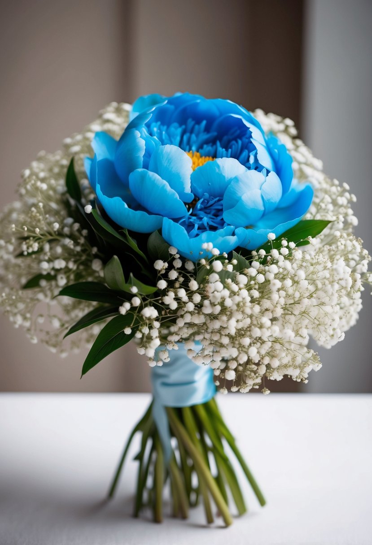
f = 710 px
1. I need the width of the bundled stem at (188, 464).
A. 10.8 centimetres B. 5.3 centimetres C. 1.3 centimetres D. 2.6 centimetres
A
2. Quick check: width of the flower stem at (200, 464) in cm?
0.8 centimetres
3. Let's figure out how wide the blue peony is.
A. 15.0 centimetres B. 149.0 centimetres C. 69.3 centimetres D. 32.2 centimetres
A
4. Depth-wise, the white flower cluster at (257, 312) or the flower stem at (200, 464): which comes first?
A. the flower stem B. the white flower cluster
B
5. the blue satin ribbon, width
A. 5.0 centimetres B. 17.9 centimetres C. 9.4 centimetres
A
